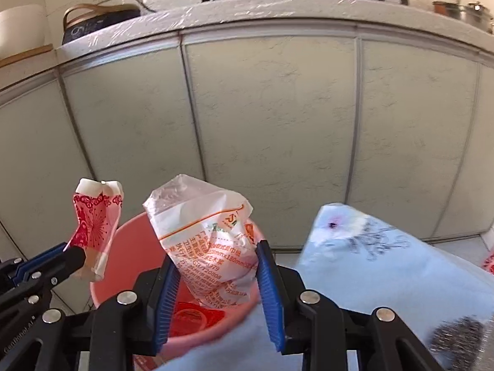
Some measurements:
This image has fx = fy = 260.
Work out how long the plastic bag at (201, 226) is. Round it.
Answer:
Approximately 6 cm.
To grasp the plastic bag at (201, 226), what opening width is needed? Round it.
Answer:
Approximately 4 cm.
